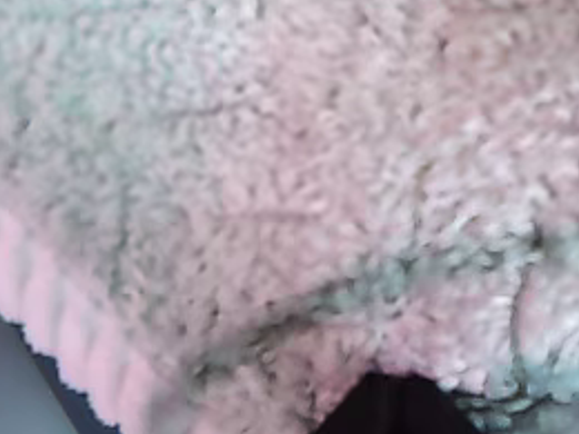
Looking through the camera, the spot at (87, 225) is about 13.6 centimeters away.
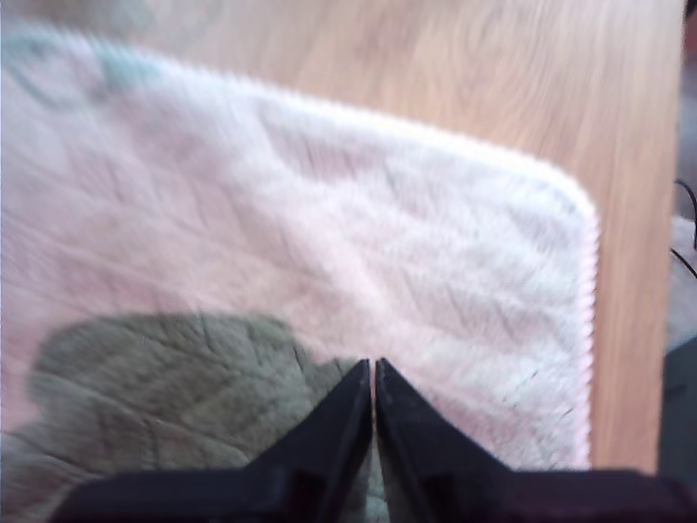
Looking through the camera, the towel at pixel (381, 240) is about 19.3 centimeters away.
